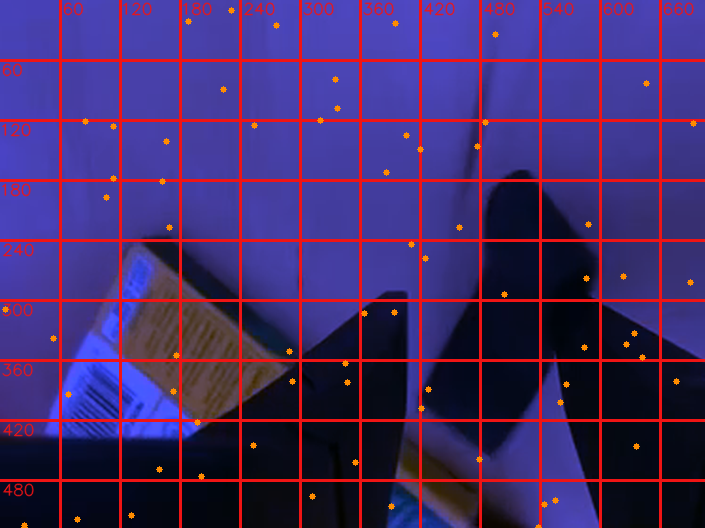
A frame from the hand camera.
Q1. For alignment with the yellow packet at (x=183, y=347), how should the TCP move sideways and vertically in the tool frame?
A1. 6.5 cm left and 2.1 cm down to line up with the yellow packet at (x=183, y=347).

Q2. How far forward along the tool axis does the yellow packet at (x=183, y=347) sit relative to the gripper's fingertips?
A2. About 2.4 cm.

